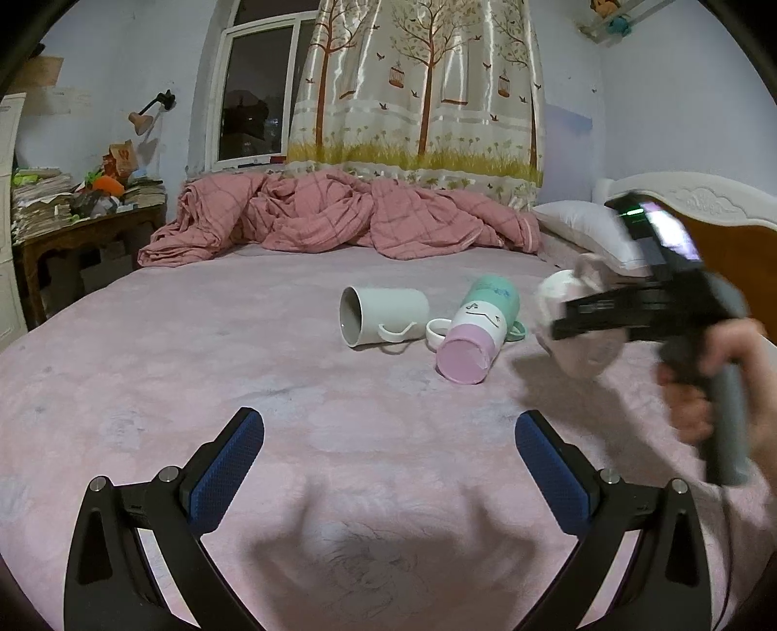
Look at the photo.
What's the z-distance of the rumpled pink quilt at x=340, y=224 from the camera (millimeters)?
The camera is 969 millimeters from the rumpled pink quilt at x=340, y=224.
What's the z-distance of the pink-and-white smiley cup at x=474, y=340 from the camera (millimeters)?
The camera is 325 millimeters from the pink-and-white smiley cup at x=474, y=340.
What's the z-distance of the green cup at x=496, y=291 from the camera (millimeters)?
The camera is 429 millimeters from the green cup at x=496, y=291.
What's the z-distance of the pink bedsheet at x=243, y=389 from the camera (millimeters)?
The camera is 297 millimeters from the pink bedsheet at x=243, y=389.
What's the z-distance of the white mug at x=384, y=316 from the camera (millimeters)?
The camera is 386 millimeters from the white mug at x=384, y=316.
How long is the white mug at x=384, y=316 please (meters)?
Roughly 0.131 meters at its longest.
